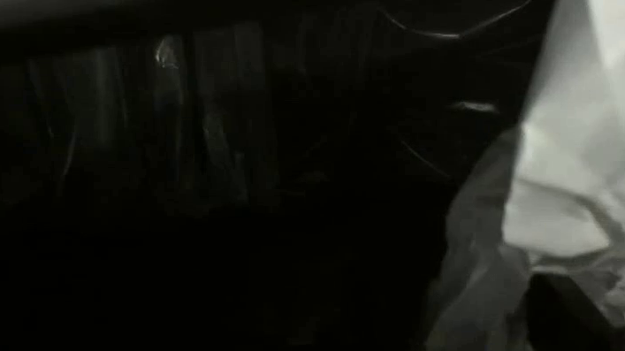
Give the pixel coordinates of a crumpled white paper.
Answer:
(607,113)

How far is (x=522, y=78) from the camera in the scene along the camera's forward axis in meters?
0.45

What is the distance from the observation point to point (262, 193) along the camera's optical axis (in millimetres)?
481

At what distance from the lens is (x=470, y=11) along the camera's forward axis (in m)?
0.45

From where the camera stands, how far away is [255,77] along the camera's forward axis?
46.9cm

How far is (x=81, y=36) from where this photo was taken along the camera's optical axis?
0.08 metres

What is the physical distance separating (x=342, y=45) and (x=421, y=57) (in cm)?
5.6

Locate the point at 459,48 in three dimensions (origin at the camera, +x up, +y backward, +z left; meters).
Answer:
(0.088, -0.451, -0.102)

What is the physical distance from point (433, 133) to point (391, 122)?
31 mm

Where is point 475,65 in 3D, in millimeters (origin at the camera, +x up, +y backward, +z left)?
(75, -449, -113)

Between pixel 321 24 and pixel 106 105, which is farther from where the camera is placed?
pixel 321 24

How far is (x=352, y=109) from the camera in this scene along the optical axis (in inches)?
18.18

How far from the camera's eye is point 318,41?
46.4 cm

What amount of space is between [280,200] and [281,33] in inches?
4.72

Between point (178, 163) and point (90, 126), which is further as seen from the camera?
point (178, 163)

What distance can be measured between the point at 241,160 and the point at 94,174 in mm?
113

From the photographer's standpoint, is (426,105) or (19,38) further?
(426,105)

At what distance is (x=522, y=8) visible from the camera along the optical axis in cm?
44.5
